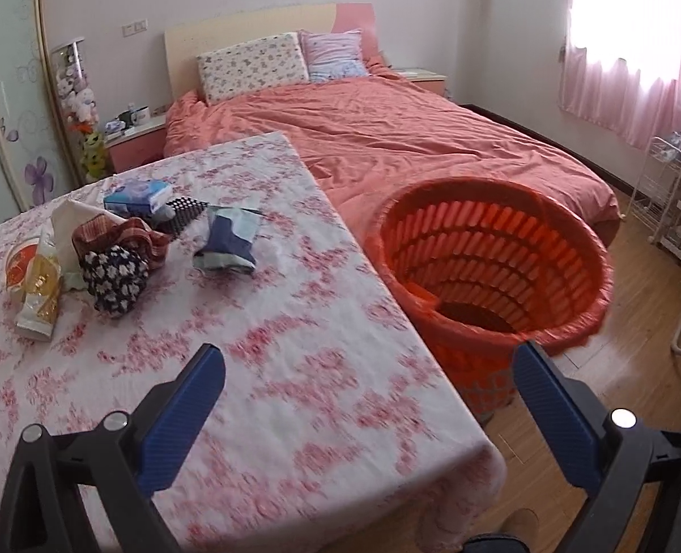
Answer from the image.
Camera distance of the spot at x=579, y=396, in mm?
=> 70 mm
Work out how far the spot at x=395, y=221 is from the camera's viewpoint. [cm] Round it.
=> 41 cm
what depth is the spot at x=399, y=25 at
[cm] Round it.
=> 221 cm
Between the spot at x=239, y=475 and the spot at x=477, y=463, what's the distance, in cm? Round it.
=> 15 cm
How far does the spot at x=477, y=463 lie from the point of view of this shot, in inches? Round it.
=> 8 in
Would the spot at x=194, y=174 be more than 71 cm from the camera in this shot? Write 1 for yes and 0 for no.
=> 0
